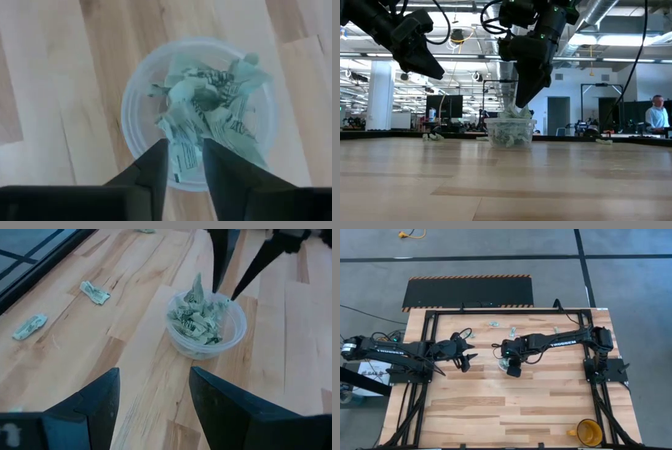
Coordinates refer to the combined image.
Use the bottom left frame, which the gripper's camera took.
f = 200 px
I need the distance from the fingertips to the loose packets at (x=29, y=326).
About 27.5cm.

